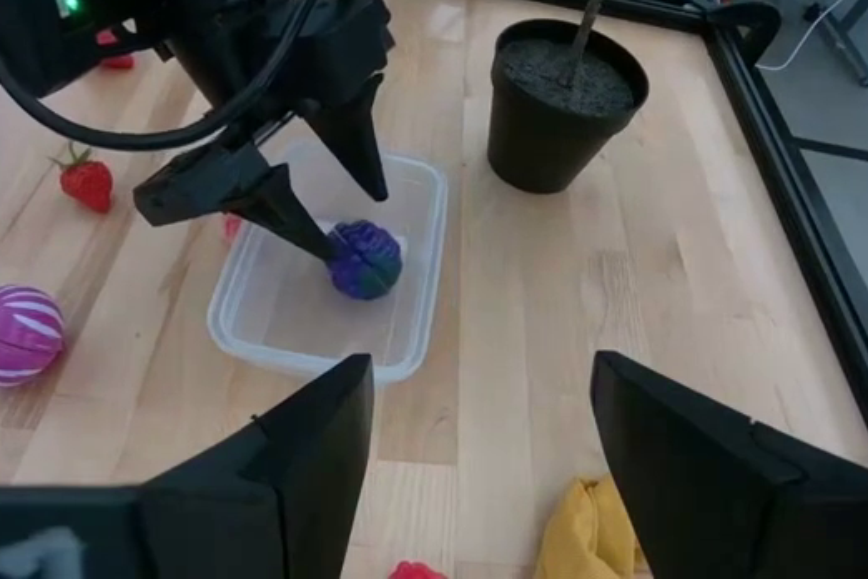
Query: Of the gripper's right or left sides in the wrist camera view, which one has the striped magenta fruit @ (x=7, y=336)?
Result: left
Query: Which side of the frame should the arm head for if it wants to avoid the red strawberry @ (x=85, y=173): right or left?
Result: right
